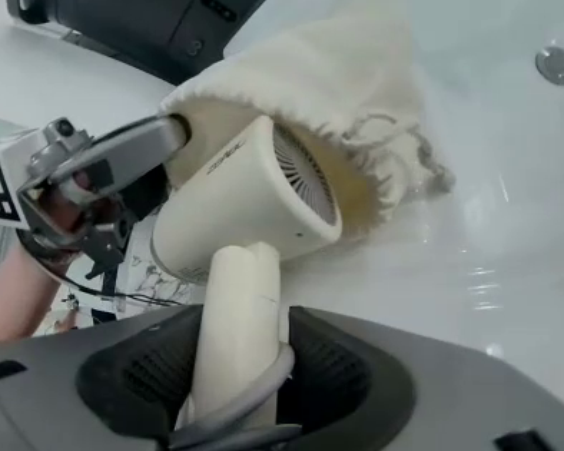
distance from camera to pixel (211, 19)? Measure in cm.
The camera is 33.2 cm from pixel (211, 19).
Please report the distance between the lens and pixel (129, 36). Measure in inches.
Close to 12.7 in.
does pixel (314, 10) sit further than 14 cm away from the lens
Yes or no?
yes
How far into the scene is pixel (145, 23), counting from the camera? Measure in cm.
That's 30.4 cm.
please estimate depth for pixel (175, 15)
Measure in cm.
The camera is 30.5 cm from pixel (175, 15).
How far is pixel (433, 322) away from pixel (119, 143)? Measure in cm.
approx 23.5 cm
